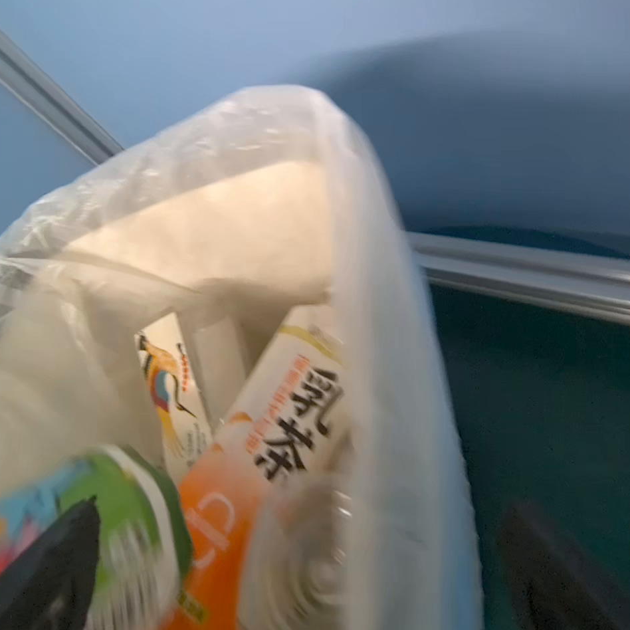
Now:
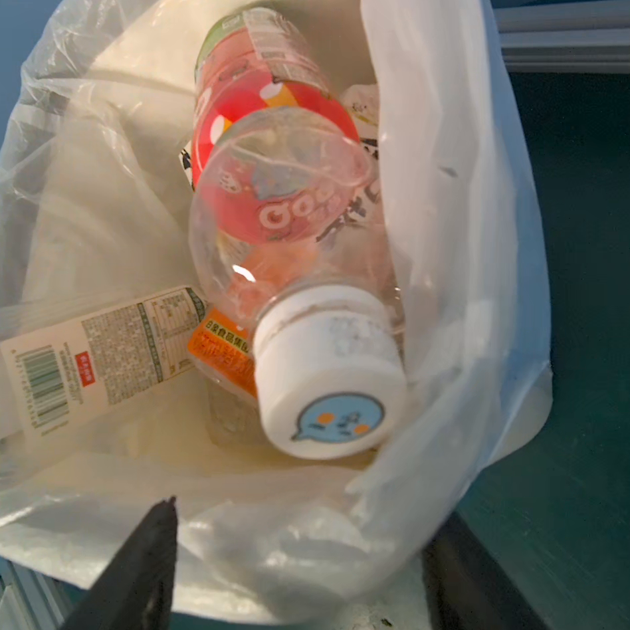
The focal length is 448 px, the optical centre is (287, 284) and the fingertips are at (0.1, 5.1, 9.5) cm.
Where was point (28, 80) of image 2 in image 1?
out of view
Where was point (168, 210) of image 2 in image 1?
[112, 384]
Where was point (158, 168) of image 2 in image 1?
[111, 340]
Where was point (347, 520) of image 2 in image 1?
out of view
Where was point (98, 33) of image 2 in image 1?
[77, 226]
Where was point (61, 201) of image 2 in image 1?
[3, 376]
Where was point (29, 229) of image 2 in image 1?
out of view
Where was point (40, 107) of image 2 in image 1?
[3, 283]
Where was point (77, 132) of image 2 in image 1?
[36, 306]
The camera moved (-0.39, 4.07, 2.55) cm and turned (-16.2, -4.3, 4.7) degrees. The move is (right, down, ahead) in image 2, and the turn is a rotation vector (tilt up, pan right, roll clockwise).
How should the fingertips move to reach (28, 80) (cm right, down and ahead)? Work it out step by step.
In image 1: out of view, so can't triangulate
Depth by eye ~ 24.7 cm
Right of the camera ~ -14.4 cm
Down from the camera ~ -10.5 cm
Offset = (right, down, depth) - fingertips = (-14.4, -10.5, 24.7) - (0.1, 5.1, 9.5) = (-14.5, -15.6, 15.2) cm
Would the fingertips close on that exact spot? no
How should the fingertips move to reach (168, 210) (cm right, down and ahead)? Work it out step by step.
In image 1: (112, 384)
Lens distortion: small, but non-square pixels can throw off triangulation
Depth by eye ~ 28.8 cm
Right of the camera ~ -7.7 cm
Down from the camera ~ -4.4 cm
Offset = (right, down, depth) - fingertips = (-7.7, -4.4, 28.8) - (0.1, 5.1, 9.5) = (-7.8, -9.5, 19.3) cm
Would the fingertips close on that exact spot? no
